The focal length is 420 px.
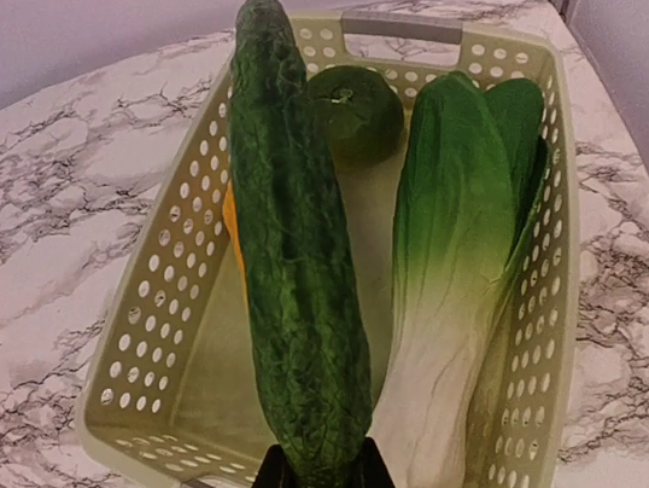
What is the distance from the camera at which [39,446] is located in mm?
239

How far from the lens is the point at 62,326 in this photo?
27.7 centimetres

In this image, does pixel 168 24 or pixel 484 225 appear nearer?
pixel 484 225

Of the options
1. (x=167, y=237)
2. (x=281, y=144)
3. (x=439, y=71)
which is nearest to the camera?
(x=281, y=144)

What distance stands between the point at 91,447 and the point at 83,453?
11.4cm

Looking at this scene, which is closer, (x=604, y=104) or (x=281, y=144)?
(x=281, y=144)

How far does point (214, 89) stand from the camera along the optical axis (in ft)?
0.77

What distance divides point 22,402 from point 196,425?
0.16 metres

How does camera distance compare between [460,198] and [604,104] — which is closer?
[460,198]

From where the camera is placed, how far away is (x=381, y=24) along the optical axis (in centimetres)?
24.5

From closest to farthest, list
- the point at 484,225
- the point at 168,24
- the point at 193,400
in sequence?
the point at 484,225, the point at 193,400, the point at 168,24

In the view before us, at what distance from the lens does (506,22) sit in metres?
0.34

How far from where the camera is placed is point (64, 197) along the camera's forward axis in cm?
33.2

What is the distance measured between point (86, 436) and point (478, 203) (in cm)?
21.3

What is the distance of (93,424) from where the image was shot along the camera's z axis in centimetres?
16.7

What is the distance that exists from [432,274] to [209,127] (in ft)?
0.50

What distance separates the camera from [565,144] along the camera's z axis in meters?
0.19

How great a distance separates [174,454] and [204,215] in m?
0.14

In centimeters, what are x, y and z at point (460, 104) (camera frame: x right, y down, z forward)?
(7.0, -7.2, 19.9)

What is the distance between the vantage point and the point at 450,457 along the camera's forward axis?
0.544 feet

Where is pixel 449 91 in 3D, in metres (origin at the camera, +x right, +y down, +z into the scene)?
(0.068, -0.082, 0.209)

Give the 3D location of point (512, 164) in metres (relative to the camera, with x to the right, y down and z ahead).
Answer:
(0.092, -0.039, 0.188)

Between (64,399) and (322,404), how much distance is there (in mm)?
275
